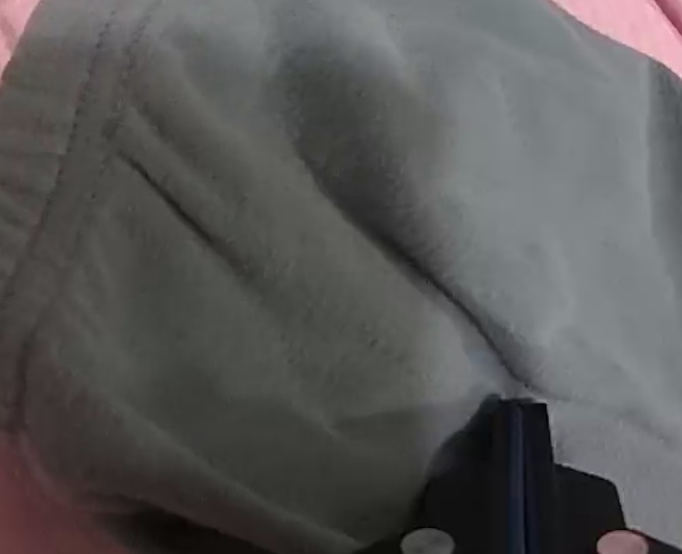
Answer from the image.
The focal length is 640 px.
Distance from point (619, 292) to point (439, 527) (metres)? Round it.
0.08 metres
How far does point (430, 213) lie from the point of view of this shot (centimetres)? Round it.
12 centimetres
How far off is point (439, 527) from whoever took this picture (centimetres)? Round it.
9 centimetres
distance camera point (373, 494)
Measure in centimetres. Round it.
11 centimetres
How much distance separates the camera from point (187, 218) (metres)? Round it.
0.10 metres
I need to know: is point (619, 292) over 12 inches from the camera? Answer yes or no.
No
